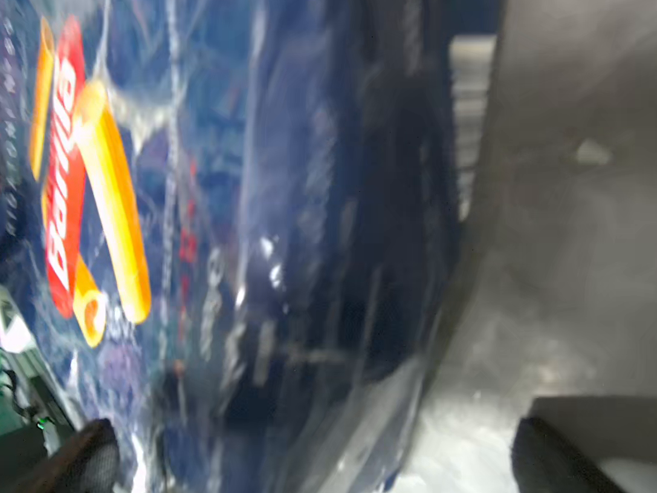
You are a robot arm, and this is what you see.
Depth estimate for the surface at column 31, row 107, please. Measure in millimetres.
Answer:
Roughly 137 mm
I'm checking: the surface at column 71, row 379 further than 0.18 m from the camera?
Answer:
No
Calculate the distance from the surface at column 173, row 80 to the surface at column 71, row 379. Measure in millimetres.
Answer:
Roughly 116 mm
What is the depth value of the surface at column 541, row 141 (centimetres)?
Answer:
Roughly 8.8 cm
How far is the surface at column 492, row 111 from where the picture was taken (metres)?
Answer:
Roughly 0.093 m
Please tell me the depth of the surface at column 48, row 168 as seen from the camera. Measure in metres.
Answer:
Roughly 0.129 m
